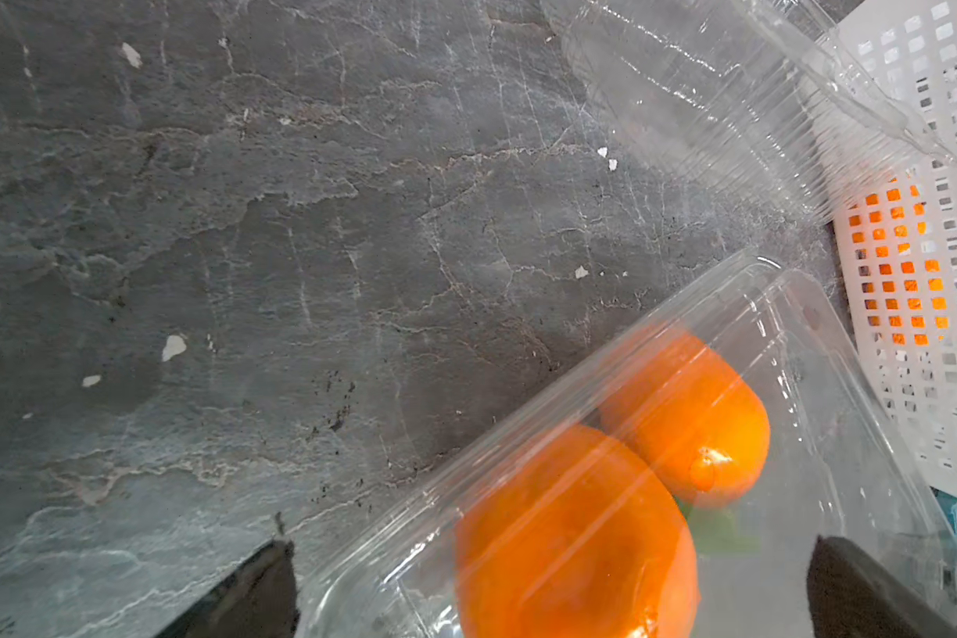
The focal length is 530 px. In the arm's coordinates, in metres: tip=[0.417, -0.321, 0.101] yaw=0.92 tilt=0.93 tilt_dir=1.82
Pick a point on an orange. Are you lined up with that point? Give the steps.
Orange: pixel (578, 593)
Spot straight below the gripper: (383, 513)
Gap right in the picture ≈ 0.027 m
Gap up in the picture ≈ -0.013 m
Picture right, in the arm's axes = (cos(yaw), sin(yaw)) = (cos(0.92), sin(0.92)) = (0.606, 0.796)
Picture up, in the arm's axes = (-sin(yaw), cos(yaw)) = (-0.796, 0.606)
Move = gap right * picture right + gap up * picture up = 0.027 * (0.606, 0.796) + (-0.013) * (-0.796, 0.606) = (0.027, 0.014) m
Goal = tip + move = (0.417, -0.321) + (0.027, 0.014) = (0.444, -0.307) m
Distance to move = sqrt(0.027^2 + 0.014^2) = 0.030 m
Lined up (within 0.02 m)? 0.030 >= 0.02, so no
